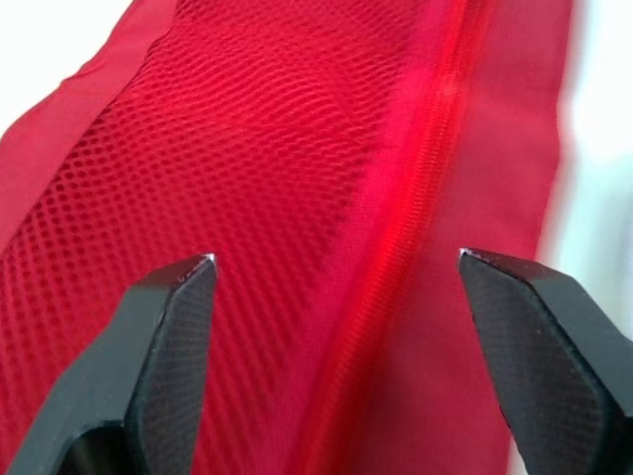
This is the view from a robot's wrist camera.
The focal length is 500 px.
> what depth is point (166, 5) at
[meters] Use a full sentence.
Point (166, 5) lies at roughly 0.200 meters from the camera.
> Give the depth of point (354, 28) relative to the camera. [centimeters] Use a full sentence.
Seen from the camera, point (354, 28) lies at a depth of 18.1 centimeters.
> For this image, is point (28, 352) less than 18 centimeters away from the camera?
yep
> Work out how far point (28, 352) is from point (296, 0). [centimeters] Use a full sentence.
Between point (28, 352) and point (296, 0), the distance is 15.5 centimeters.
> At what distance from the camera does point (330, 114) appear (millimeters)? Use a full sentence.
The distance from the camera to point (330, 114) is 160 millimeters.
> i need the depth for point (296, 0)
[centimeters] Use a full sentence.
The estimated depth of point (296, 0) from the camera is 19.1 centimeters.
